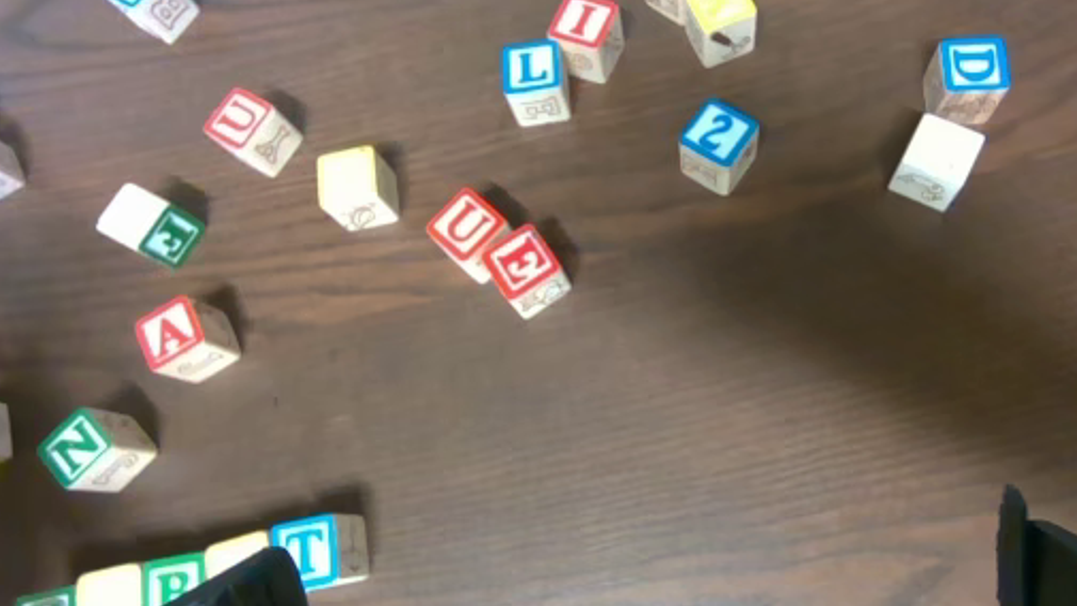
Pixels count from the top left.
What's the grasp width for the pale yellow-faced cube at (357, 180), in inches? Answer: Around 1.6 in, I'd say.
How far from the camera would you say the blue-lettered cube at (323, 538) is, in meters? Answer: The blue-lettered cube at (323, 538) sits about 0.305 m away.
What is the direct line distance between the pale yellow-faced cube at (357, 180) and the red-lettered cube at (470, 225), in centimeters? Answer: 6.7 cm
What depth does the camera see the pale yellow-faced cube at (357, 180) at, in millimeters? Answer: The depth is 351 mm.
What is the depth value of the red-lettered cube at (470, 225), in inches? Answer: Maybe 13.3 in.
